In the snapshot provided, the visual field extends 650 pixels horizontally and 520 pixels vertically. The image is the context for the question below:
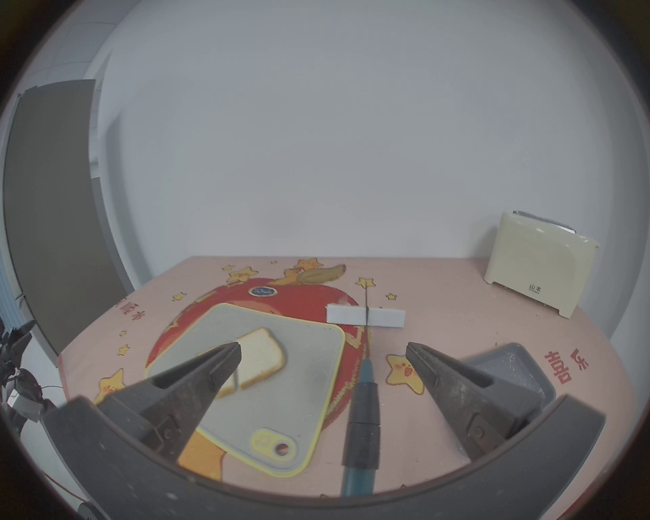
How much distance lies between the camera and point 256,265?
1.569 ft

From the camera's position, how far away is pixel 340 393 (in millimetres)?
162

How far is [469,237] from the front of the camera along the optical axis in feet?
1.30

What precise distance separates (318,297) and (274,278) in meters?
0.13

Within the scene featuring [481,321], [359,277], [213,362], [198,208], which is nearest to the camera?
[213,362]

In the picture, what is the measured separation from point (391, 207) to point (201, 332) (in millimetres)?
479

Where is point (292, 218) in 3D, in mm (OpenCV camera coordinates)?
(-85, -114, 467)

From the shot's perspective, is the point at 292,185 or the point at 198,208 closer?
the point at 292,185

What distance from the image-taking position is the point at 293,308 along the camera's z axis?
303mm

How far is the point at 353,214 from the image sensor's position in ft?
1.43

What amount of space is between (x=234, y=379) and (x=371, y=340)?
186 millimetres

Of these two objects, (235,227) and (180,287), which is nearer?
(180,287)

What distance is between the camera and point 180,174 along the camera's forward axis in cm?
46.6

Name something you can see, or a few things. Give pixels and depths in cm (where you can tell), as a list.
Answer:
- bread (257,355): 20.8 cm
- toaster (542,260)
- grey dish (518,369)
- board (298,386): 17.1 cm

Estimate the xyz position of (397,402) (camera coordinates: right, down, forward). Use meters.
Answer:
(0.077, 0.150, 0.145)

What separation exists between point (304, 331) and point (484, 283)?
0.39 metres

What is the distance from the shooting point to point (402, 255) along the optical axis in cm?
45.5

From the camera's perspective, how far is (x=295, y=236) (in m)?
0.49
